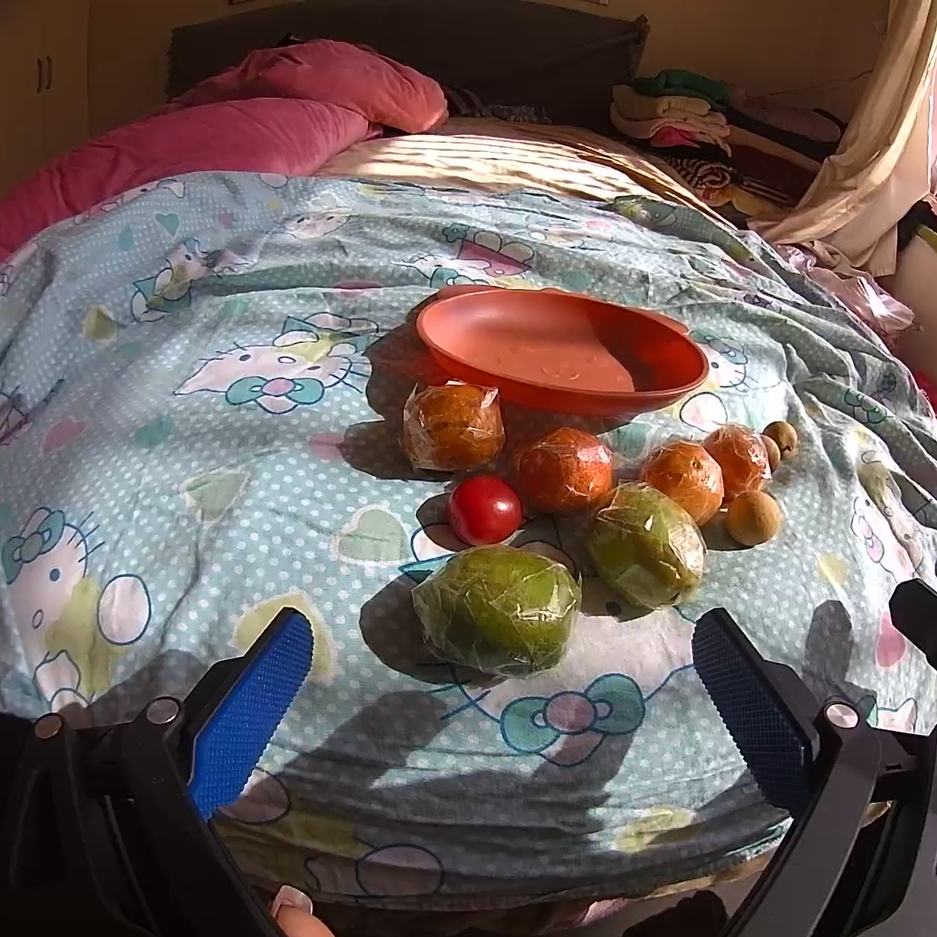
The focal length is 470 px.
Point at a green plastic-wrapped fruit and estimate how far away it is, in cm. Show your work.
Pixel: (497, 611)
Edges: (421, 583), (570, 632)
Size in pixels = √((570 - 421)² + (632 - 583)²) = 157 px
Physical size ≈ 5.0 cm
Distance from the camera = focal length × physical size / size in pixels = 470 × 5.0 / 157 = 15.0 cm
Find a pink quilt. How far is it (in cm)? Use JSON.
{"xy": [290, 108], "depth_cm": 49.5}
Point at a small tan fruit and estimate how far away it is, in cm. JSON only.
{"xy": [751, 521], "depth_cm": 18.9}
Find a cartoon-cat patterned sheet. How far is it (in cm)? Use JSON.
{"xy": [162, 456], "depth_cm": 17.9}
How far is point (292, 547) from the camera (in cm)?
16.5
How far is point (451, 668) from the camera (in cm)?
15.4
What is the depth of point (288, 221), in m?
0.388
